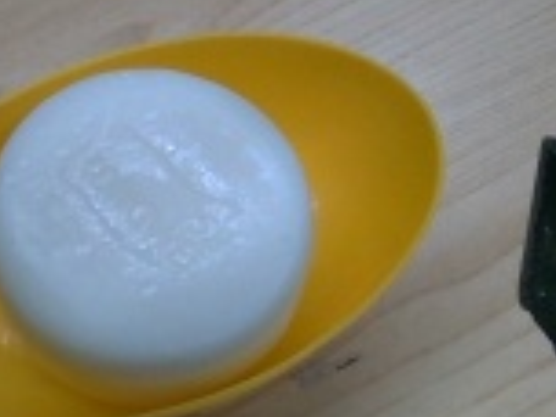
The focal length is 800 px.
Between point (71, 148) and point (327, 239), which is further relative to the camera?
point (327, 239)

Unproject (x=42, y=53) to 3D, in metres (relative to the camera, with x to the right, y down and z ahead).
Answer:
(-0.071, -0.047, 0.230)

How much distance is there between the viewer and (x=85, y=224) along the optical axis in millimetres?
145

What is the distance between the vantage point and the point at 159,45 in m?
0.174

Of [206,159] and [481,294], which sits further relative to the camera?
[481,294]

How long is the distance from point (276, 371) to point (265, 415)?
0.057 m

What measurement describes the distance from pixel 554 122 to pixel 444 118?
0.033 m

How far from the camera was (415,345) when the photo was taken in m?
0.213

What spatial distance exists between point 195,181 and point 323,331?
0.037 meters

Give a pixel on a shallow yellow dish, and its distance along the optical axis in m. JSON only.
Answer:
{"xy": [367, 140], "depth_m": 0.182}

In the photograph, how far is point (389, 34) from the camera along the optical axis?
0.252 metres

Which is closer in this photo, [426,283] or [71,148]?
[71,148]

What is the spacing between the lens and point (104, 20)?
23.8 centimetres

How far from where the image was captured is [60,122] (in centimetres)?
15.3

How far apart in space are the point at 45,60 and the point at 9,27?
0.056 feet

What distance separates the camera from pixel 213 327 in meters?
0.142

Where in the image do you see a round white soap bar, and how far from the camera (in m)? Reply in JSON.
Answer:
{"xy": [155, 232], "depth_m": 0.146}

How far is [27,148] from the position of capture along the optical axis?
0.150 meters

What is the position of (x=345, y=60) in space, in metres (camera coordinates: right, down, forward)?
(0.015, -0.033, 0.180)
